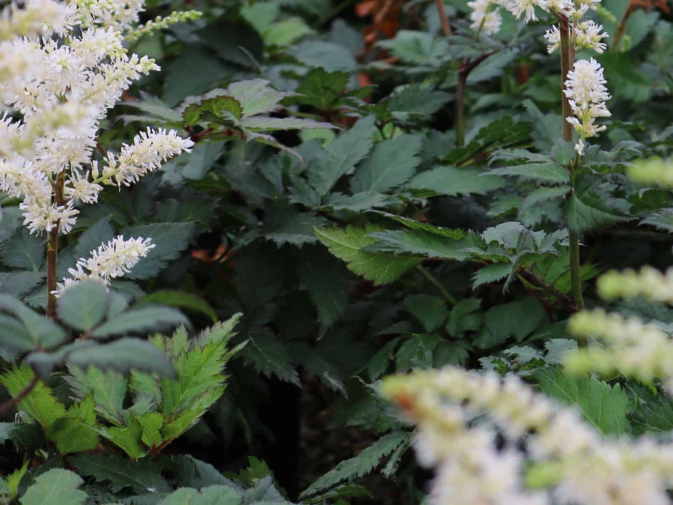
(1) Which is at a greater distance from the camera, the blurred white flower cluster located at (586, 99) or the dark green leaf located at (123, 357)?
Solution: The blurred white flower cluster.
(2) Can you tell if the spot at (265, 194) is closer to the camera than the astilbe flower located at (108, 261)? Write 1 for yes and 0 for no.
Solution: 0
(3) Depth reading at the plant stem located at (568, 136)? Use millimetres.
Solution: About 583 mm.
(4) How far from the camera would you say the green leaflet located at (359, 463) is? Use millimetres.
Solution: About 582 mm.
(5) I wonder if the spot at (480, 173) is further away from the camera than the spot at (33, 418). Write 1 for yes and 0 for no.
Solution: 1
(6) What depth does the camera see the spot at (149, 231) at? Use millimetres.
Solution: About 667 mm.
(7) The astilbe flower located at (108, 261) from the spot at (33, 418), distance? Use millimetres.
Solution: About 102 mm.
